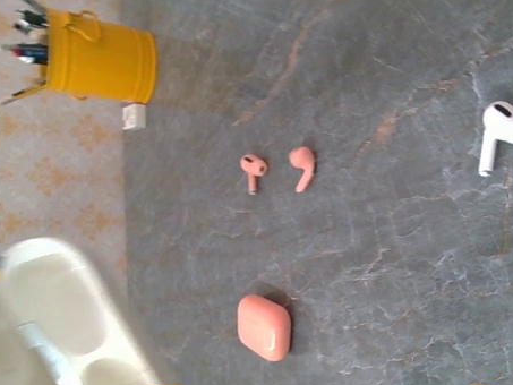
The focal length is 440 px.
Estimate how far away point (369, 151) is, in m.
0.271
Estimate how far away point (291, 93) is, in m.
0.331
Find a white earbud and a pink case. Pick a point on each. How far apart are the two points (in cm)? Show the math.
White earbud: at (505, 125), depth ≈ 19.0 cm
Pink case: at (264, 322), depth ≈ 34.0 cm
Gap in the image plane ≈ 16.7 cm
Depth gap = 34.0 - 19.0 = 15.0 cm
Straight-line distance = sqrt(gap in the image plane^2 + depth gap^2) = sqrt(16.7^2 + 15.0^2) = 22.4 cm
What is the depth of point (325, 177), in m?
0.304
